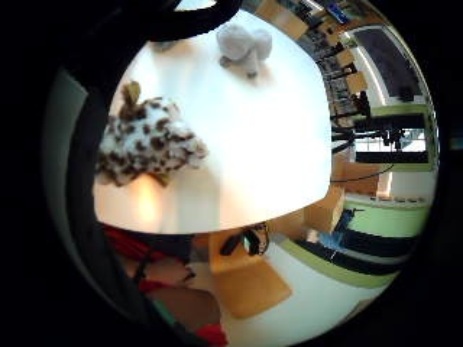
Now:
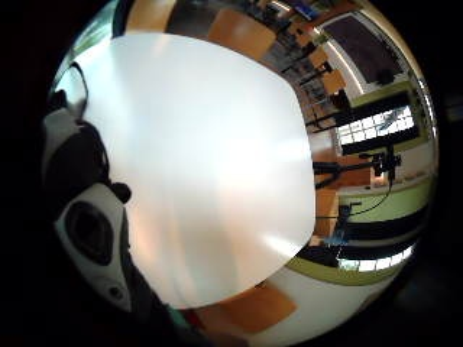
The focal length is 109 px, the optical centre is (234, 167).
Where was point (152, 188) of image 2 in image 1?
[234, 73]
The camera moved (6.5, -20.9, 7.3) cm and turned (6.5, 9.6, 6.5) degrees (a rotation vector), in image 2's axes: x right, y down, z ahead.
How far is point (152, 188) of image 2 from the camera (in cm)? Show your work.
Match in image 1: (234, 73)
Lens distortion: too large to triangulate
Depth ~ 13.3 cm
